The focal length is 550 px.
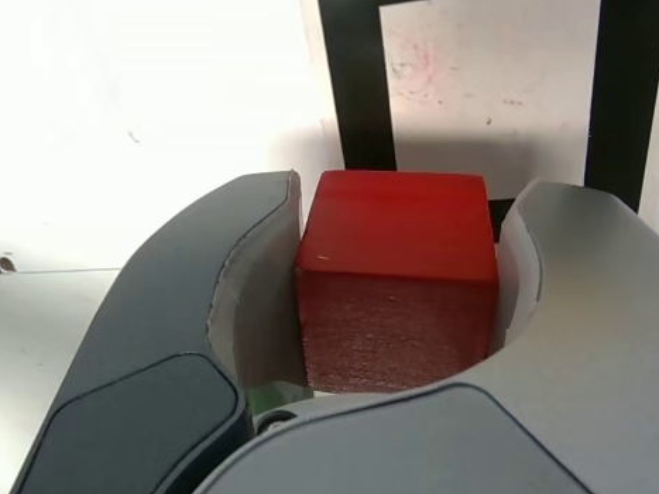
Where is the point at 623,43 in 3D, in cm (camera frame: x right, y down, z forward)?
(8.6, -6.0, 16.3)

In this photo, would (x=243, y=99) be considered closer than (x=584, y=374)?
No

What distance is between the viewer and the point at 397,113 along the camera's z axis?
7.21 inches

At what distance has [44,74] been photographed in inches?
7.44

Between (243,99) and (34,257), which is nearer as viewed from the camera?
(243,99)

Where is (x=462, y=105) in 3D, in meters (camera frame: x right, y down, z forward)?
(0.043, -0.046, 0.179)

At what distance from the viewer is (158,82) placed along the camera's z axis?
0.186 metres

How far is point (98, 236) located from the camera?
23.0cm

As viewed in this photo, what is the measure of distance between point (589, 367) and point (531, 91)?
0.129m

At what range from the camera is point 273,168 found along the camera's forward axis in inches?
7.90

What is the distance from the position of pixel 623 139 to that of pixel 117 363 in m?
0.170

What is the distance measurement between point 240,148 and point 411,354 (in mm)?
109

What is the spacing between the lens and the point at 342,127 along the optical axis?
0.617 feet

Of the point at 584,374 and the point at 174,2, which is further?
the point at 174,2

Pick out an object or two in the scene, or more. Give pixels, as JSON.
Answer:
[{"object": "red cube", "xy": [398, 271]}]

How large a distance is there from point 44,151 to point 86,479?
0.181 metres

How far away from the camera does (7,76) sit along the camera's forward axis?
0.191m

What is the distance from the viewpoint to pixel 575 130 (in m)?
0.180
